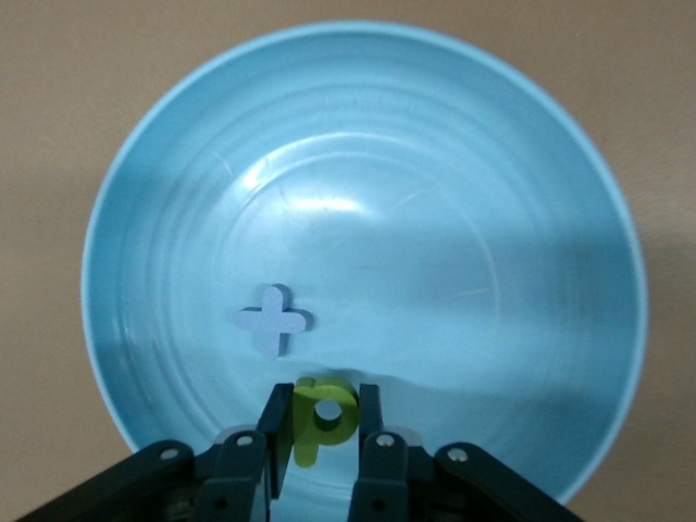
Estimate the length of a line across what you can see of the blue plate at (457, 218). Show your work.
Physical size ≈ 18.9 cm
Opposite edges: (91, 217), (645, 283)
Apparent size = √((645 − 91)² + (283 − 217)²) = 558 px
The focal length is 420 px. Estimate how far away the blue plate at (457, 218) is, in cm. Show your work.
Distance = focal length × physical size / apparent size = 420 × 18.9 / 558 = 14.2 cm
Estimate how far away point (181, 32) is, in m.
0.168
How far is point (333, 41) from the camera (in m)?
0.137
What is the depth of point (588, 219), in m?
0.137
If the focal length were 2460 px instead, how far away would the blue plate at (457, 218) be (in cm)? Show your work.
Distance = focal length × physical size / apparent size = 2460 × 18.9 / 558 = 83.3 cm
